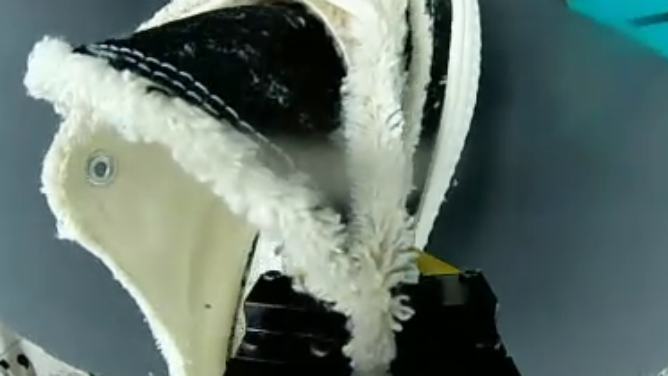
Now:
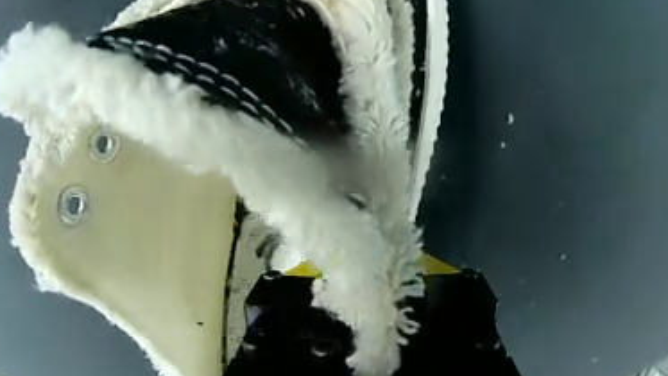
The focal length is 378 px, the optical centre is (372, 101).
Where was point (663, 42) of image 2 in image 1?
[599, 143]
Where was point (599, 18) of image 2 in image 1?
[544, 116]
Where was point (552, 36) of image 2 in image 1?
[500, 123]
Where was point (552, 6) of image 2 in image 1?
[507, 100]
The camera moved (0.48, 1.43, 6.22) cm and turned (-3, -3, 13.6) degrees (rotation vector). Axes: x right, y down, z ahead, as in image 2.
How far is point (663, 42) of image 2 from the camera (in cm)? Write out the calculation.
Match in image 1: (599, 143)
Lens distortion: too large to triangulate
Estimated depth ≈ 20.0 cm
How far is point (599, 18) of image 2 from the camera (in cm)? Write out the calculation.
Match in image 1: (544, 116)
Lens distortion: too large to triangulate
Estimated depth ≈ 19.1 cm
